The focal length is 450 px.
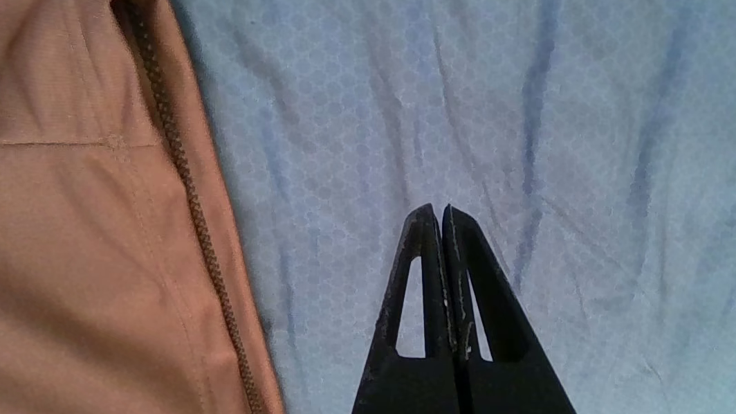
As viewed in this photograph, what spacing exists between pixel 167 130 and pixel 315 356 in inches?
4.75

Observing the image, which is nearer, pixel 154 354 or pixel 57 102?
pixel 57 102

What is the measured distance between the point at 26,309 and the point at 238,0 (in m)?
0.157

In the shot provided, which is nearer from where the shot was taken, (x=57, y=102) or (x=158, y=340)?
(x=57, y=102)

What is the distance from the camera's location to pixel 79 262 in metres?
0.184

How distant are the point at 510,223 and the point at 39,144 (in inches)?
6.97

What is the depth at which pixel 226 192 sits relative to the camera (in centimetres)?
18.0

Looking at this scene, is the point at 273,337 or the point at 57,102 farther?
the point at 273,337

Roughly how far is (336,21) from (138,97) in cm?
7.4

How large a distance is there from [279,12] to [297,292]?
0.114 metres

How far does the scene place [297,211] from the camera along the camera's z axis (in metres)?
0.183

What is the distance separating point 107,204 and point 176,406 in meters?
0.116

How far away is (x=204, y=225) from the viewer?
0.187 metres

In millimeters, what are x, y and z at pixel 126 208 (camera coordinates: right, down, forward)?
(-90, 1, 172)

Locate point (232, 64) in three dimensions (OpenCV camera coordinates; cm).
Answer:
(-4.8, -5.0, 16.2)

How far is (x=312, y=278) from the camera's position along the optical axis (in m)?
0.197

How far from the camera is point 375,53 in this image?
0.527 ft

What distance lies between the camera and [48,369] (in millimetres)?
212

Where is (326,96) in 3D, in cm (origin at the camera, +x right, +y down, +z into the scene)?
(-1.5, -4.0, 16.6)

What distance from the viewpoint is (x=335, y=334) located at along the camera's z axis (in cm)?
21.0

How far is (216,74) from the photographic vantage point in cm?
16.3
